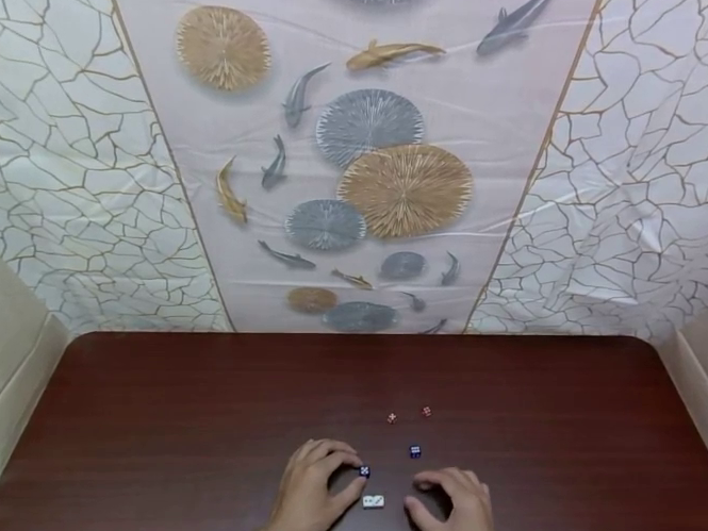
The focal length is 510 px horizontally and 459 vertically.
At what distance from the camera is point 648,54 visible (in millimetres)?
442

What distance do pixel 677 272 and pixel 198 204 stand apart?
2.011ft

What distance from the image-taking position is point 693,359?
758 millimetres

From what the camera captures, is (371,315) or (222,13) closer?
(222,13)

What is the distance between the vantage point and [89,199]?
2.051 ft

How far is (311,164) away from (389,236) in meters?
0.152

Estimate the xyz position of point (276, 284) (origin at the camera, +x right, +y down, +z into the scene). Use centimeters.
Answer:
(-11.2, 3.1, 75.2)

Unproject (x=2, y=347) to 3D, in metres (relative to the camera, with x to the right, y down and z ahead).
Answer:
(-0.465, 0.121, 0.702)

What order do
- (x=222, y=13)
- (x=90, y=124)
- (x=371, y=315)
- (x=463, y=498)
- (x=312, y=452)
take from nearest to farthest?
1. (x=222, y=13)
2. (x=90, y=124)
3. (x=463, y=498)
4. (x=312, y=452)
5. (x=371, y=315)

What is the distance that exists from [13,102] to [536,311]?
71.4cm

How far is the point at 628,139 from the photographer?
1.668 feet

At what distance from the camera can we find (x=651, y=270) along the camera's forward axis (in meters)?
0.656

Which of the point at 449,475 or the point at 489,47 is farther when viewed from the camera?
the point at 449,475

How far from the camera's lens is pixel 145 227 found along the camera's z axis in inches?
25.96

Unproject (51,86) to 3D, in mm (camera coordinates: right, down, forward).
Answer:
(-288, -189, 499)

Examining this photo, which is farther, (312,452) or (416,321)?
(416,321)

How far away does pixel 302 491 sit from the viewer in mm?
638

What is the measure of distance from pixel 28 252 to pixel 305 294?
37.7 cm

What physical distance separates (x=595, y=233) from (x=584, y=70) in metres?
0.248

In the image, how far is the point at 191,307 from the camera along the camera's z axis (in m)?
0.825

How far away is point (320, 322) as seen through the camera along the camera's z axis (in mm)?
848

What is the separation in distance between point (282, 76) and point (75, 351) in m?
0.699

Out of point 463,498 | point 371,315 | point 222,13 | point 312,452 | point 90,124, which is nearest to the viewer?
point 222,13
